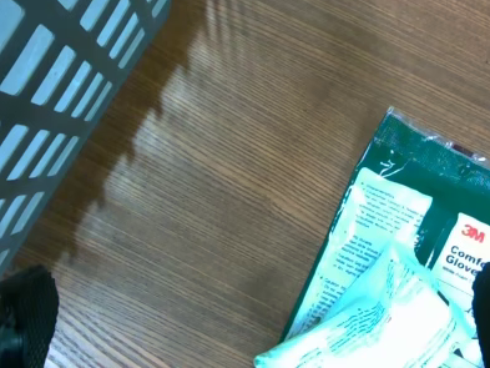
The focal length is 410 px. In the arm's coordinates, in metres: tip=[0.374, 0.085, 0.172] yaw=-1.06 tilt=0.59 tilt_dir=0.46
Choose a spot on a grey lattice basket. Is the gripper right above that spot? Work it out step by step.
Grey lattice basket: at (19, 4)
Spot straight below the gripper: (257, 230)
Gap right in the picture ≈ -0.074 m
Gap up in the picture ≈ 0.078 m
Picture right, in the arm's axes = (cos(yaw), sin(yaw)) = (cos(-1.06), sin(-1.06)) = (0.489, -0.872)
Picture up, in the arm's axes = (-sin(yaw), cos(yaw)) = (0.872, 0.489)
Move = gap right * picture right + gap up * picture up = -0.074 * (0.489, -0.872) + 0.078 * (0.872, 0.489) = (0.032, 0.103) m
Goal = tip + move = (0.374, 0.085) + (0.032, 0.103) = (0.406, 0.188) m
Length of the move = sqrt(0.032^2 + 0.103^2) = 0.108 m
Lined up (within 0.02 m)? 0.108 >= 0.02, so no
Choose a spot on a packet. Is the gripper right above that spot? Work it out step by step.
Packet: at (432, 198)
Spot straight below the gripper: (257, 230)
Gap right in the picture ≈ 0.118 m
Gap up in the picture ≈ 0.022 m
Picture right, in the arm's axes = (cos(yaw), sin(yaw)) = (cos(-1.06), sin(-1.06)) = (0.489, -0.872)
Picture up, in the arm's axes = (-sin(yaw), cos(yaw)) = (0.872, 0.489)
Move = gap right * picture right + gap up * picture up = 0.118 * (0.489, -0.872) + 0.022 * (0.872, 0.489) = (0.077, -0.092) m
Goal = tip + move = (0.374, 0.085) + (0.077, -0.092) = (0.451, -0.007) m
Length of the move = sqrt(0.077^2 + (-0.092)^2) = 0.120 m
Lined up (within 0.02 m)? 0.120 >= 0.02, so no
